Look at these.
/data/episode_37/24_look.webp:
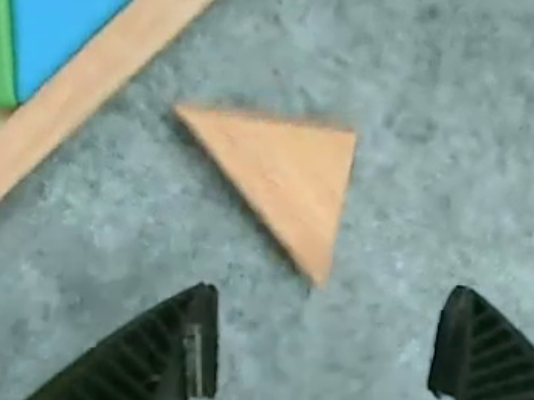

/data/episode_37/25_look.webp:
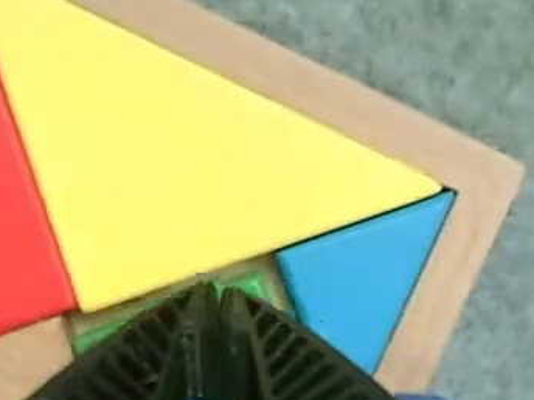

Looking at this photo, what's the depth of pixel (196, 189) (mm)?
Looks like 124 millimeters.
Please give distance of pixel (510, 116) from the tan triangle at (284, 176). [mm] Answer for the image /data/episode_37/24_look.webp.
The distance is about 48 millimeters.
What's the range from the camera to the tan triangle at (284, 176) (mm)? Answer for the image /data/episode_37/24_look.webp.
It's roughly 133 millimeters from the lens.
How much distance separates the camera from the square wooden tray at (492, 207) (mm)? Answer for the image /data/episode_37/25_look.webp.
That's 128 millimeters.
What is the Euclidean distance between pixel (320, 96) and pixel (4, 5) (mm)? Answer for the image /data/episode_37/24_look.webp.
61 millimeters or so.
